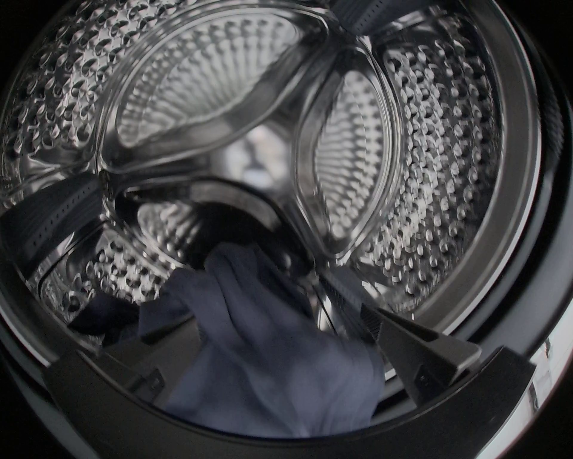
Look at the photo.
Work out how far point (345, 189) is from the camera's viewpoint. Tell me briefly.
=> Looks like 24.6 cm.
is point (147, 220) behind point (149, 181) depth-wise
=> Yes
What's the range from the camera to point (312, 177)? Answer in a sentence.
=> The camera is 20.1 cm from point (312, 177).
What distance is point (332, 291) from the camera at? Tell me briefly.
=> Roughly 24.3 cm from the viewpoint.
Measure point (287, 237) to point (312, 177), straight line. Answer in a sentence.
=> My estimate is 9.9 cm.
